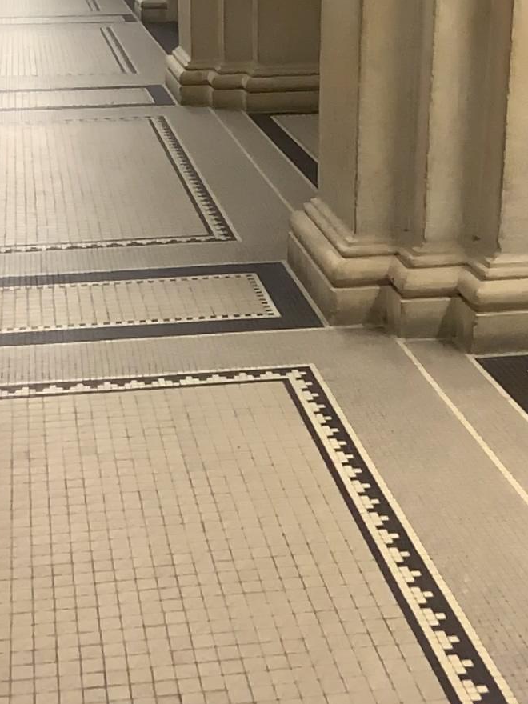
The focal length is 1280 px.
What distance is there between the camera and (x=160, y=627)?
8.45ft

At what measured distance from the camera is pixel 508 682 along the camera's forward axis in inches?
95.0

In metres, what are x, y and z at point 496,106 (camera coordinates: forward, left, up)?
(3.91, -0.71, 0.75)

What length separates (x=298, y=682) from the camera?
7.94 ft

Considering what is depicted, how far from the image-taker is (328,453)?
3322 millimetres

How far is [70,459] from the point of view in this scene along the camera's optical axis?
3.27m

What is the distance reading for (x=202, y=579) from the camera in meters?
2.74

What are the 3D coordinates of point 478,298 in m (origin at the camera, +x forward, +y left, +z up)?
(3.97, -0.66, 0.17)

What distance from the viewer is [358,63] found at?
4.18 metres

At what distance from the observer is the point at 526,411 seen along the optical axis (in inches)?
142

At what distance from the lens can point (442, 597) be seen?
8.81 ft
